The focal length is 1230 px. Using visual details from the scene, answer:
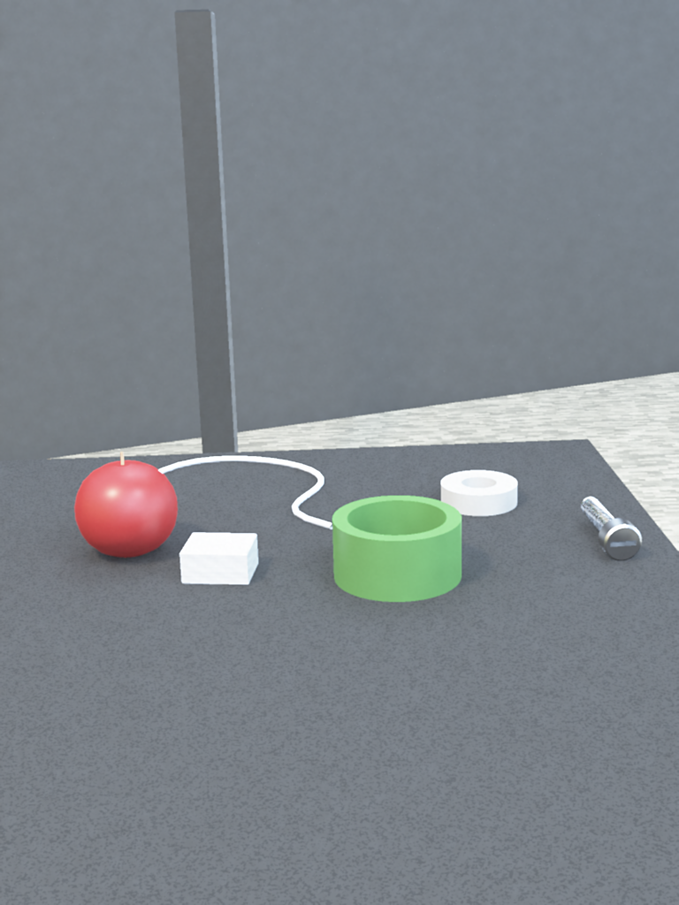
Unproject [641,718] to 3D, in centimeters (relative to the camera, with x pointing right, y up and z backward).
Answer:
(18.0, -15.9, -73.5)

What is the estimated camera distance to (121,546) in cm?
97.0

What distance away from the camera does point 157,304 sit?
368.4 centimetres

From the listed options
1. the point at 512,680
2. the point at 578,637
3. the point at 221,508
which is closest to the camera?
the point at 512,680

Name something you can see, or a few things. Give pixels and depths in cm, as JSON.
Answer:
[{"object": "block", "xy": [219, 558], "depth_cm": 93.5}]

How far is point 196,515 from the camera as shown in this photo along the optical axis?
108.9 cm

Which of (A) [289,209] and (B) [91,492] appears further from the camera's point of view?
(A) [289,209]

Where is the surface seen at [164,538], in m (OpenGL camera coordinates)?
(-0.141, -0.069, -0.990)

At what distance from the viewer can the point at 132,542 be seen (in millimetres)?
968

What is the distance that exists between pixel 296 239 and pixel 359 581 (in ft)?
9.80

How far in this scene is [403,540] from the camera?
88.9cm

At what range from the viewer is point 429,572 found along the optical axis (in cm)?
90.1

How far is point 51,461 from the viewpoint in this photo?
125.1 cm

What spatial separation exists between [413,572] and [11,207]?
2.84 metres

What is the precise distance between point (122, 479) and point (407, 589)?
24.4 centimetres

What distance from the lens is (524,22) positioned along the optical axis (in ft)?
12.76

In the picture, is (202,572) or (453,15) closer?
(202,572)

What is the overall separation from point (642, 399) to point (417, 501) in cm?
331.9
